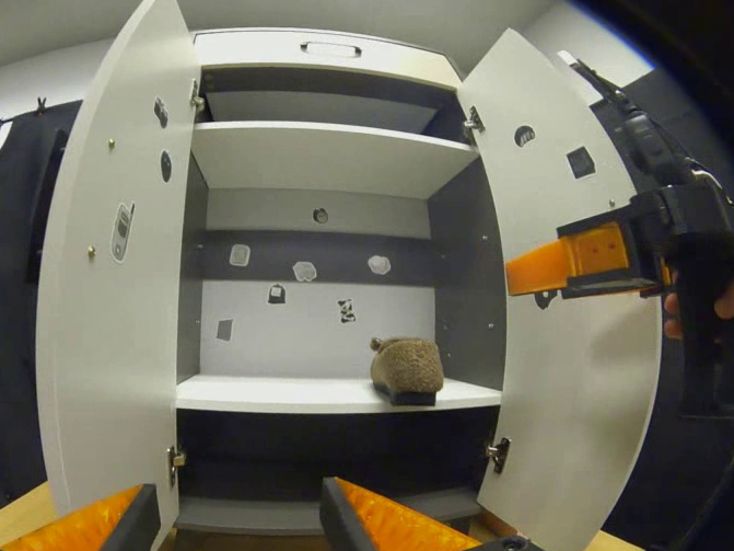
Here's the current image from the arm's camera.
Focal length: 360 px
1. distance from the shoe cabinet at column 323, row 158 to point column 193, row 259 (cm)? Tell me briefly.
Just about 31.7 cm.
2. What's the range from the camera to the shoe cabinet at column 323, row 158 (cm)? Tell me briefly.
Around 60.8 cm.
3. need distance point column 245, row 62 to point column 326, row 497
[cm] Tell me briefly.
My estimate is 69.3 cm.
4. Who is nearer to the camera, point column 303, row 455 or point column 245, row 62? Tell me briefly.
Closer: point column 245, row 62
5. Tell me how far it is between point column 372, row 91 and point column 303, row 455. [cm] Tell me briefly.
It's about 82.5 cm.
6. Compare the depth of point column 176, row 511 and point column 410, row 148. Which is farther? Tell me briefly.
The more distant is point column 410, row 148.
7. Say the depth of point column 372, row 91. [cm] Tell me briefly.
I'd estimate 62.4 cm.
